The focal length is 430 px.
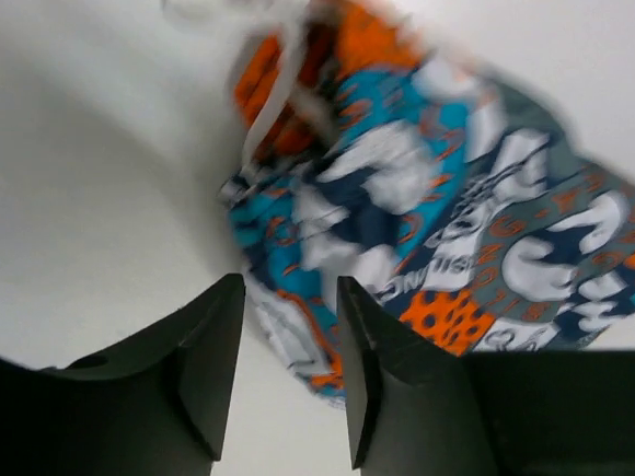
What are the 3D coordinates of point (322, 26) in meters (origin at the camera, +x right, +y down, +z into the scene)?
(0.002, -0.084, 0.170)

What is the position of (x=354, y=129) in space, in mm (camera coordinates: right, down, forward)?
(14, -43, 170)

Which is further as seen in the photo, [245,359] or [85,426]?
[245,359]

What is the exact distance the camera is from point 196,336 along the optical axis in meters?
0.090

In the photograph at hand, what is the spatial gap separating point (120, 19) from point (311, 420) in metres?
0.333

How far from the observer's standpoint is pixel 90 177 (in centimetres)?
19.5

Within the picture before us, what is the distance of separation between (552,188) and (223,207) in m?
0.195

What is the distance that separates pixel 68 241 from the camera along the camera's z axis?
207mm

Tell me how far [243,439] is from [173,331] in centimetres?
30.3

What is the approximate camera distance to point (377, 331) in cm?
9.4

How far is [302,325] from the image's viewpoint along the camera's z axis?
0.739 ft

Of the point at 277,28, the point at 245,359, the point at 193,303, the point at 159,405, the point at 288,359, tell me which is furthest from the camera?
the point at 245,359

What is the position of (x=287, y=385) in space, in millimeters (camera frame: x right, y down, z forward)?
(-24, 115, 334)

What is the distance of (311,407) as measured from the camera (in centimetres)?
36.4

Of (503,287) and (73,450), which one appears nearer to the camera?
(73,450)

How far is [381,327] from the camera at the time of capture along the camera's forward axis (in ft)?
0.315

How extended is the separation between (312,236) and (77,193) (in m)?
0.112

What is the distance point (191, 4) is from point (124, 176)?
82mm

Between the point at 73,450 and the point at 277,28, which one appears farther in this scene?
the point at 277,28

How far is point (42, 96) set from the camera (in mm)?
170

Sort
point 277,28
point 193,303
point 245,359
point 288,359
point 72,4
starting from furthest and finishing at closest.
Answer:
point 245,359
point 288,359
point 277,28
point 72,4
point 193,303

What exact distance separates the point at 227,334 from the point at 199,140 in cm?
11.7

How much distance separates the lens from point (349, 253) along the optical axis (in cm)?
19.0
